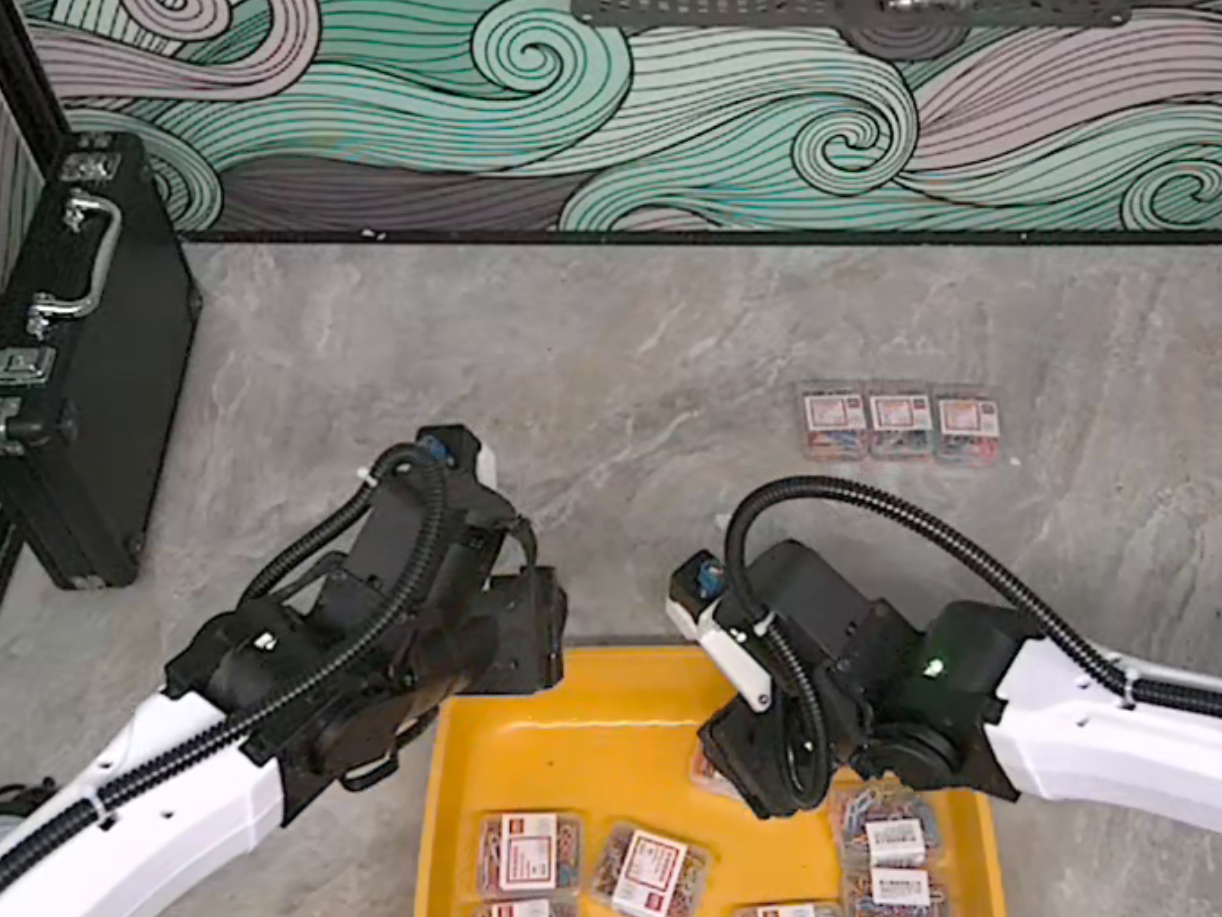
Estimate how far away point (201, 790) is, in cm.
49.9
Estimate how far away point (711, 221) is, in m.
1.275
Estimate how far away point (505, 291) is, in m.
1.205
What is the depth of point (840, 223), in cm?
126.6
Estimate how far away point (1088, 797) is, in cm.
56.3
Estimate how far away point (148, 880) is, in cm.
48.5
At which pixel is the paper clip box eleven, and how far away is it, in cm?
(833, 422), 106.7 cm
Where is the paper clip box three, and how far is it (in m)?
(901, 424), 1.074 m
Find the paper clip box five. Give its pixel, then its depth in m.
(645, 874), 0.831 m
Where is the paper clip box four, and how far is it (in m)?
(524, 856), 0.840 m
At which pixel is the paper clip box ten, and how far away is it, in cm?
(890, 910), 82.7 cm
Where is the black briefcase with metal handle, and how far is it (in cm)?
(72, 410), 86.6 cm
